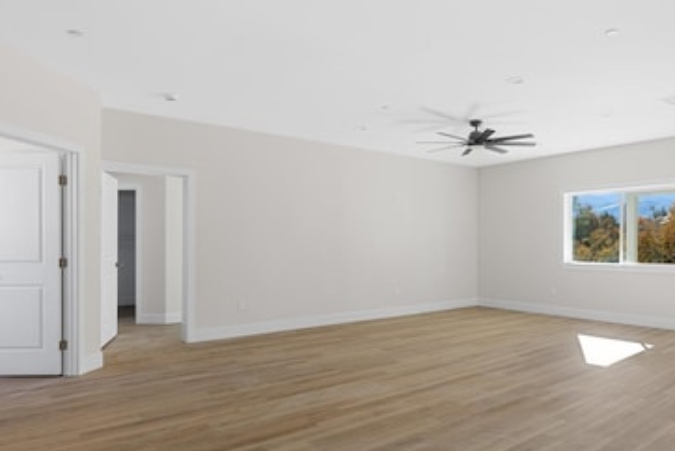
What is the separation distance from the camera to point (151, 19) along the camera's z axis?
375 cm

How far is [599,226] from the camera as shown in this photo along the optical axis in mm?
7840

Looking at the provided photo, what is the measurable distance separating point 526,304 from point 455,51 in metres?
5.91

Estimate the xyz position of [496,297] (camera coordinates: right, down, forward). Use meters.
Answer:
(3.20, 1.43, 8.92)

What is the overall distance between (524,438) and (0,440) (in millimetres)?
3419

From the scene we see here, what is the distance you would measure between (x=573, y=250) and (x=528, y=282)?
100 cm

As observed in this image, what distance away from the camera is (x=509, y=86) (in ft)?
15.2

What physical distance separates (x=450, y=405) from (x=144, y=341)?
15.1 ft

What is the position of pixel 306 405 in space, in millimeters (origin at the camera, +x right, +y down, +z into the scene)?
(-209, 1429, 3773)

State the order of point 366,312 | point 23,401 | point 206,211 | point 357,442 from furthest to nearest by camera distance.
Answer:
point 366,312
point 206,211
point 23,401
point 357,442

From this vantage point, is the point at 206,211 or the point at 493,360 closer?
the point at 493,360

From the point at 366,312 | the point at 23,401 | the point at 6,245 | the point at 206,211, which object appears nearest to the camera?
the point at 23,401

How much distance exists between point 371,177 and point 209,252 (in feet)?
9.79

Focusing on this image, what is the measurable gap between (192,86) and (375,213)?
386 cm

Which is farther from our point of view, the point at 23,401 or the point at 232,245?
the point at 232,245

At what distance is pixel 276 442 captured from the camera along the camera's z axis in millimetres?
3092

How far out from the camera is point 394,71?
4436 mm

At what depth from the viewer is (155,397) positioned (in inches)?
165

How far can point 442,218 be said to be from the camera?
8.97 meters

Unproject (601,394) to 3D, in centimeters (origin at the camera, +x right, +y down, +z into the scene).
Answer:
(221, 142, 359)

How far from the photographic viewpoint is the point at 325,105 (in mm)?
5635

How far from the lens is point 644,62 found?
3.78m

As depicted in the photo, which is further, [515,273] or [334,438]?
[515,273]
